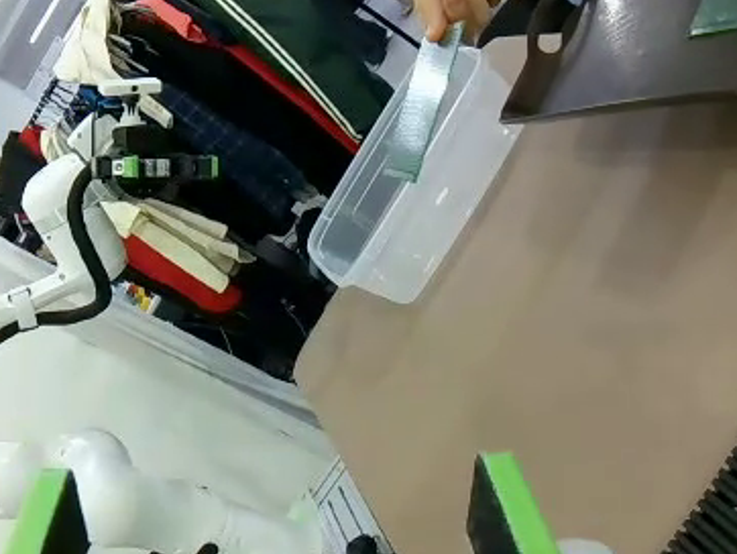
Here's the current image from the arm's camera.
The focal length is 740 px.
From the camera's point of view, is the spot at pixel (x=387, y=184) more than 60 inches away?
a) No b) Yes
a
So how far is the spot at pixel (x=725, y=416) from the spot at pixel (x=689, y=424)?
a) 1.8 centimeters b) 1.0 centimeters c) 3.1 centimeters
c
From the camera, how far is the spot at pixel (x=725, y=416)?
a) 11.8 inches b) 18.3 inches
b
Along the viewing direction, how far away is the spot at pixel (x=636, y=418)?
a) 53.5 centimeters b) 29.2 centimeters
a
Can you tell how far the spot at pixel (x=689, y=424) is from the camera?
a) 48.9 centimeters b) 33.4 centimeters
a
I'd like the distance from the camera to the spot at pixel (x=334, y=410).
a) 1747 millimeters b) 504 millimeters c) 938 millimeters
c
